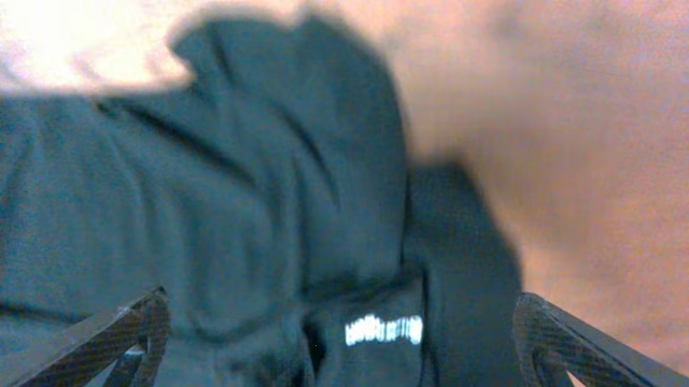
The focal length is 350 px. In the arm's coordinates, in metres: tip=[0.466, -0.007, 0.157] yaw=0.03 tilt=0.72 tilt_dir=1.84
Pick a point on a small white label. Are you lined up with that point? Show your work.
Small white label: pixel (369, 329)
Where the gripper would land if lowered vertically: (388, 300)
Error right in the picture ~ -0.014 m
Error up in the picture ~ -0.020 m
Picture right, in the arm's axes = (cos(yaw), sin(yaw)) = (cos(0.03), sin(0.03)) = (1.000, 0.030)
Picture up, in the arm's axes = (-sin(yaw), cos(yaw)) = (-0.030, 1.000)
Move = error right * picture right + error up * picture up = -0.014 * (1.000, 0.030) + (-0.020) * (-0.030, 1.000) = (-0.013, -0.020) m
New position = tip + move = (0.466, -0.007) + (-0.013, -0.020) = (0.453, -0.027) m
Length of the move = sqrt((-0.013)**2 + (-0.020)**2) = 0.024 m
Lined up (within 0.02 m)? 0.024 >= 0.02, so no
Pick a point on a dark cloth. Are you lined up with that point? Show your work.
Dark cloth: pixel (223, 188)
Where the gripper would land if lowered vertically: (388, 300)
Error right in the picture ~ -0.140 m
Error up in the picture ~ 0.091 m
Picture right, in the arm's axes = (cos(yaw), sin(yaw)) = (cos(0.03), sin(0.03)) = (1.000, 0.030)
Picture up, in the arm's axes = (-sin(yaw), cos(yaw)) = (-0.030, 1.000)
Move = error right * picture right + error up * picture up = -0.140 * (1.000, 0.030) + 0.091 * (-0.030, 1.000) = (-0.143, 0.087) m
New position = tip + move = (0.466, -0.007) + (-0.143, 0.087) = (0.323, 0.080) m
Length of the move = sqrt((-0.143)**2 + 0.087**2) = 0.167 m
Lined up (within 0.02 m)? 0.167 >= 0.02, so no
